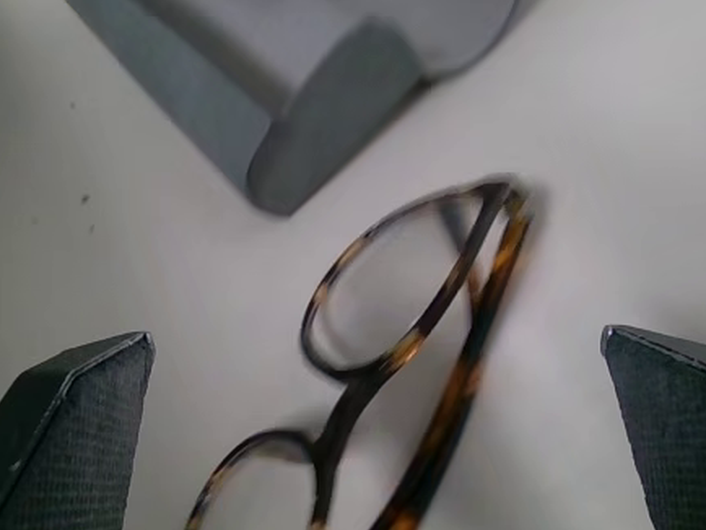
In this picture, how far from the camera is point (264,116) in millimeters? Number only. 159
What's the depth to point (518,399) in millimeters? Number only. 135
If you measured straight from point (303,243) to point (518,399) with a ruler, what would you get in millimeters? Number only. 69
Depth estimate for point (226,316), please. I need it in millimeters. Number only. 168
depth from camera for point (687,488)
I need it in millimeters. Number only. 80
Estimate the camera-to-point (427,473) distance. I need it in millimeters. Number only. 130
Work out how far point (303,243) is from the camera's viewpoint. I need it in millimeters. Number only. 171
